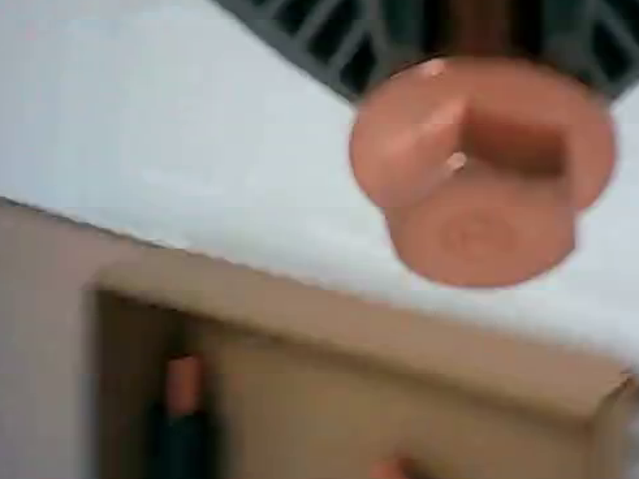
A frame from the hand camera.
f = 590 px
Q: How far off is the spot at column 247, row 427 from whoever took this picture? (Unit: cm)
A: It's about 30.3 cm away.
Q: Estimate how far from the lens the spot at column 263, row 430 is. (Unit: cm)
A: Depth: 30.4 cm.
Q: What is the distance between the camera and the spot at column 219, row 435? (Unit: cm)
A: Somewhere near 30.0 cm.
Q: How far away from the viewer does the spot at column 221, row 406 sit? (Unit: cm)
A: Maybe 30.2 cm.
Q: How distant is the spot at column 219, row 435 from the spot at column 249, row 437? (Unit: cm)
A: My estimate is 1.5 cm.
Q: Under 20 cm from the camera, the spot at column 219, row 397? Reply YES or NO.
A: NO
